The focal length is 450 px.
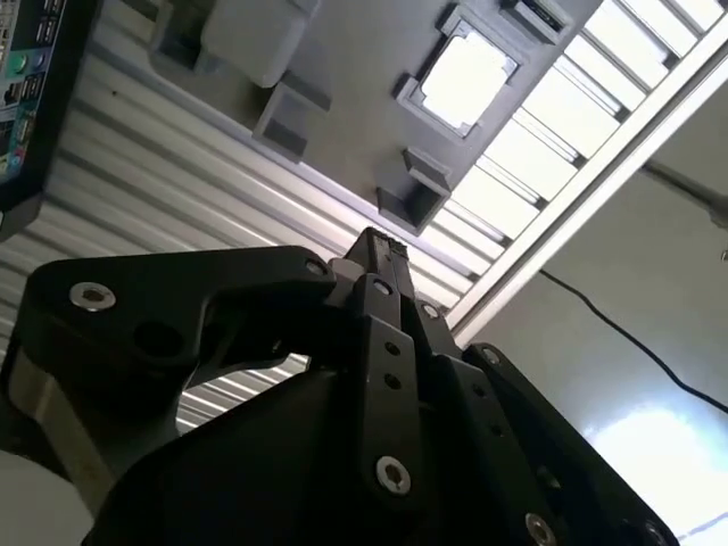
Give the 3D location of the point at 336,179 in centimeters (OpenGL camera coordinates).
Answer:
(-2.0, 6.7, -32.5)

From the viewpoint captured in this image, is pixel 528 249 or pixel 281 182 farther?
pixel 528 249

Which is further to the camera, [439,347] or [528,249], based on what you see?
[528,249]

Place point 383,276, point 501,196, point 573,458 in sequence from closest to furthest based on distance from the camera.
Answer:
point 573,458, point 383,276, point 501,196

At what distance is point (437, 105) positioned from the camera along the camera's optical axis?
0.938ft

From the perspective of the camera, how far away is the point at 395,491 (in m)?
0.061

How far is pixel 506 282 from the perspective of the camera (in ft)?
1.249

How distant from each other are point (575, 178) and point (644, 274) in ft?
2.327

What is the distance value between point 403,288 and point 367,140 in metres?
0.203

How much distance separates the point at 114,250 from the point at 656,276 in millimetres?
970

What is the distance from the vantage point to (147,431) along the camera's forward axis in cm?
6.8

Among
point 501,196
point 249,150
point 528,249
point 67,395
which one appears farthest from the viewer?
point 528,249

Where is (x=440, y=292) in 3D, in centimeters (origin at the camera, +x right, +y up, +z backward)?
(6.6, -1.8, -38.6)

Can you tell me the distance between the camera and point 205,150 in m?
0.318

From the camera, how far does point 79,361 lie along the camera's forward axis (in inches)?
2.57

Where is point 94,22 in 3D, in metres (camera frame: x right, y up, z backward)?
(-0.162, 0.151, -0.269)

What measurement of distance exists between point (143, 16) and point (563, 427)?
315mm

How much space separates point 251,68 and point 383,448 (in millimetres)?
141

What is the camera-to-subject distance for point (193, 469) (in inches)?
2.29

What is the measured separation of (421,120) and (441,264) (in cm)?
12.1

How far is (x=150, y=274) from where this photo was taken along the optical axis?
8.1 centimetres

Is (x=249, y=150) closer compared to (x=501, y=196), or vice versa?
(x=249, y=150)

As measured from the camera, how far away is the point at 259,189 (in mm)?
334
